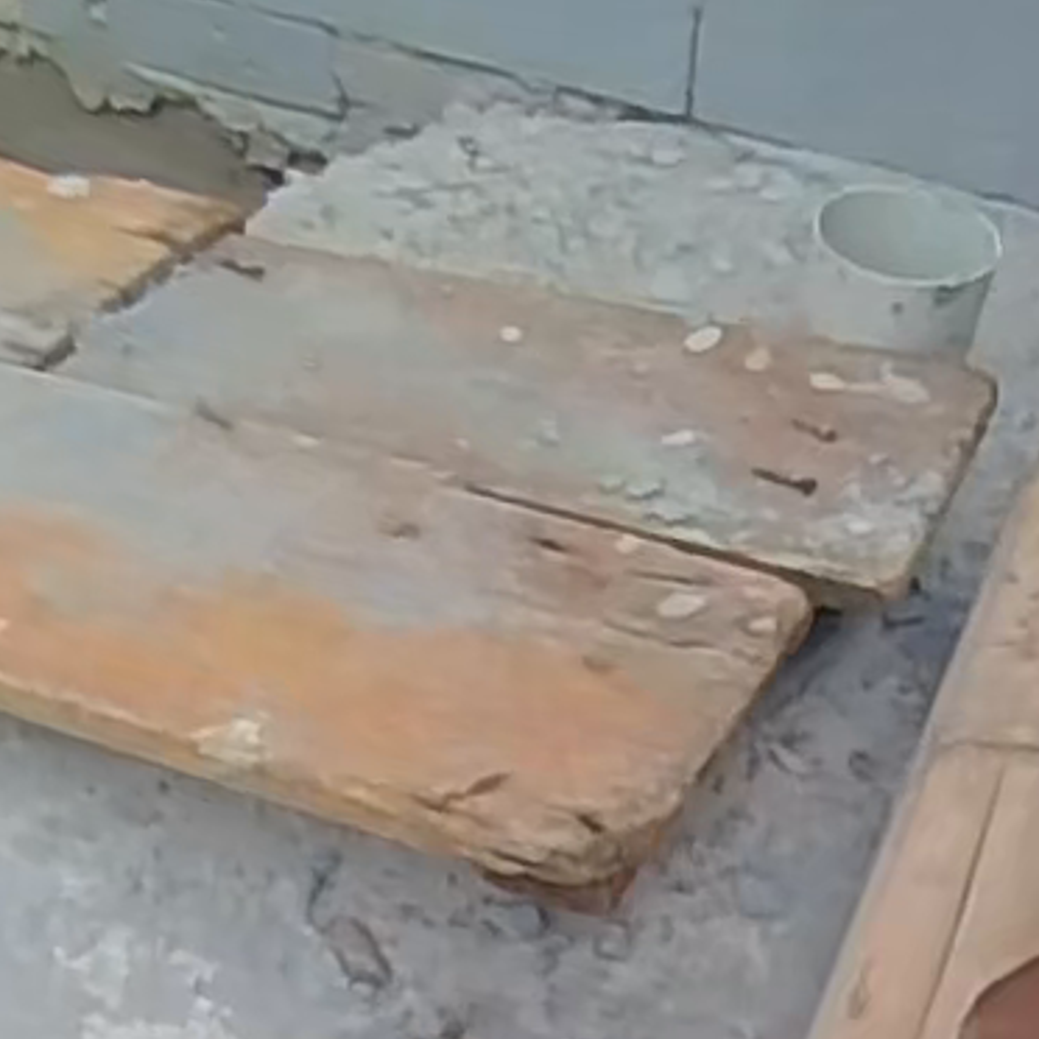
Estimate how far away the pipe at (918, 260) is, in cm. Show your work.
Edges: (817, 252), (1002, 252)
Actual span ≈ 8.8 cm
Span in pixels = 1002 − 817 = 185 px
Focal length ≈ 1730 px
Depth = focal length × actual span ÷ span in pixels = 1730 × 8.8 ÷ 185 = 82.3 cm
